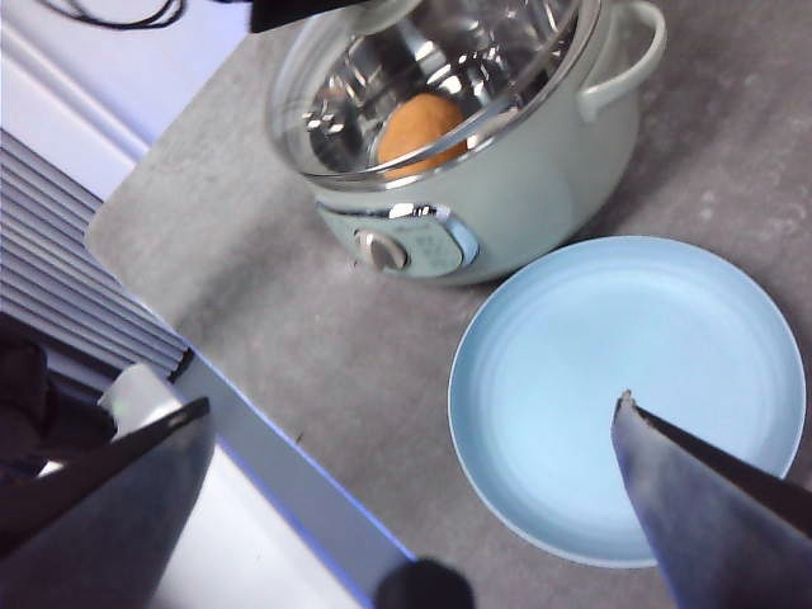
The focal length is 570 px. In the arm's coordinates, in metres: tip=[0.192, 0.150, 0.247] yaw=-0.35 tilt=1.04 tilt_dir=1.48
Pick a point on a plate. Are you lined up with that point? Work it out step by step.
Plate: at (650, 316)
Spot straight below the gripper: (589, 585)
Gap right in the picture ≈ 0.066 m
Gap up in the picture ≈ 0.149 m
Picture right, in the arm's axes = (cos(yaw), sin(yaw)) = (cos(-0.35), sin(-0.35)) = (0.939, -0.343)
Picture up, in the arm's axes = (-sin(yaw), cos(yaw)) = (0.343, 0.939)
Move = gap right × picture right + gap up × picture up = 0.066 × (0.939, -0.343) + 0.149 × (0.343, 0.939) = (0.113, 0.117) m
New position = tip + move = (0.192, 0.150) + (0.113, 0.117) = (0.305, 0.267) m
Length of the move = √(0.113² + 0.117²) = 0.163 m
Lined up (within 0.02 m)? 0.163 ≥ 0.02, so no
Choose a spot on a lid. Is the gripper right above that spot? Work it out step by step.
Lid: at (387, 85)
Spot straight below the gripper: (589, 585)
Gap right in the picture ≈ -0.088 m
Gap up in the picture ≈ 0.368 m
Picture right, in the arm's axes = (cos(yaw), sin(yaw)) = (cos(-0.35), sin(-0.35)) = (0.939, -0.343)
Picture up, in the arm's axes = (-sin(yaw), cos(yaw)) = (0.343, 0.939)
Move = gap right × picture right + gap up × picture up = -0.088 × (0.939, -0.343) + 0.368 × (0.343, 0.939) = (0.044, 0.376) m
New position = tip + move = (0.192, 0.150) + (0.044, 0.376) = (0.236, 0.526) m
Length of the move = √(0.044² + 0.376²) = 0.379 m
Lined up (within 0.02 m)? 0.379 ≥ 0.02, so no
